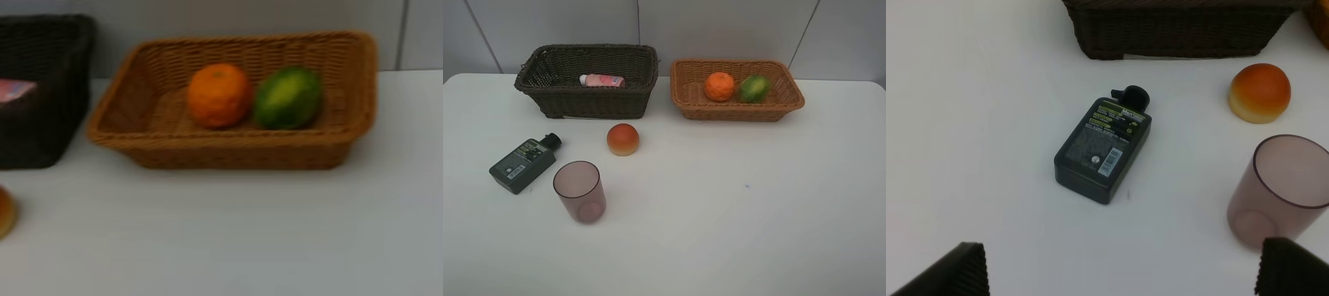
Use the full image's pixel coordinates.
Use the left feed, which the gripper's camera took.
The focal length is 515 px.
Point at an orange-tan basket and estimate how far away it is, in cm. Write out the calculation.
Position in the image: (121, 111)
Edges: (100, 100), (376, 100)
Size in pixels = 376 - 100 = 276 px
Actual size ~ 28.6 cm
Distance from the camera = focal length * actual size / size in pixels = 515 * 28.6 / 276 = 53.4 cm
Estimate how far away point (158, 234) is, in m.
0.51
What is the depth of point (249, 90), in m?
0.57
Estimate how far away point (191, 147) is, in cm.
49.8
